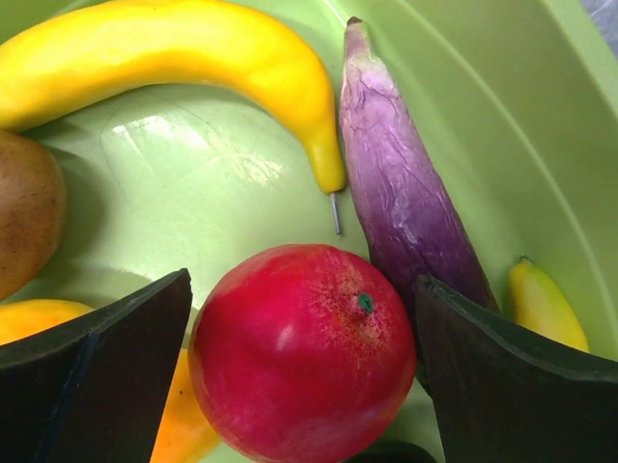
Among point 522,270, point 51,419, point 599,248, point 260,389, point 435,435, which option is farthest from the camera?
point 435,435

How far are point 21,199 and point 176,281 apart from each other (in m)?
0.07

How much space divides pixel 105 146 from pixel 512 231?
0.603ft

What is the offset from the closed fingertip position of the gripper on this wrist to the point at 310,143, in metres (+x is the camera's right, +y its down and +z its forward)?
(0.004, -0.055, 0.025)

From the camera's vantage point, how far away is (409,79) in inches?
6.92

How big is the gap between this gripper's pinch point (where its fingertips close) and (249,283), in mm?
24

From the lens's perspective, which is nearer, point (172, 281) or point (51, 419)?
point (51, 419)

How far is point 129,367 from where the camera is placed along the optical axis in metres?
0.10

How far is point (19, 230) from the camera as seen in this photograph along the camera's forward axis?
15.2 cm

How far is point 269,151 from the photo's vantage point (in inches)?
7.44

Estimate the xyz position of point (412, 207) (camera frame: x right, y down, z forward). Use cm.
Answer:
(3.9, -0.9, 15.6)

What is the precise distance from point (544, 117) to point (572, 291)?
0.08 meters

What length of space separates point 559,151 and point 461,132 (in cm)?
4.1

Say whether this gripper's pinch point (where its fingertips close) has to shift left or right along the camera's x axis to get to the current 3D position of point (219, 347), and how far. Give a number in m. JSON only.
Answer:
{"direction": "left", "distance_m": 0.023}

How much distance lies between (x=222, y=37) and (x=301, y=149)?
5.7 centimetres

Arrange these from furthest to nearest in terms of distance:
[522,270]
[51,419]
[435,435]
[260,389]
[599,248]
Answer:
1. [435,435]
2. [522,270]
3. [599,248]
4. [260,389]
5. [51,419]

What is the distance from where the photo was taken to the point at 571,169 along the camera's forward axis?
5.52 inches

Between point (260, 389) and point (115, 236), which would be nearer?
point (260, 389)

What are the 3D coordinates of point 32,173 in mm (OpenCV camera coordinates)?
(-102, -22, 155)

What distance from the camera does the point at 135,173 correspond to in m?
0.19

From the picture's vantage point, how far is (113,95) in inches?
7.31

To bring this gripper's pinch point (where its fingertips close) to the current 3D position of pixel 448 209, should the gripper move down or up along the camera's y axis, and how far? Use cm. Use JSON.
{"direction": "up", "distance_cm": 2.6}

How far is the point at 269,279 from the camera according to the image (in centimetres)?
12.9

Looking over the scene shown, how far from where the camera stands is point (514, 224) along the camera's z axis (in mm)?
177

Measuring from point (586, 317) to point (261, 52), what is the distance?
16.8cm

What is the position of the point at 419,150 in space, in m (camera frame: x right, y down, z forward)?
(0.042, -0.031, 0.160)
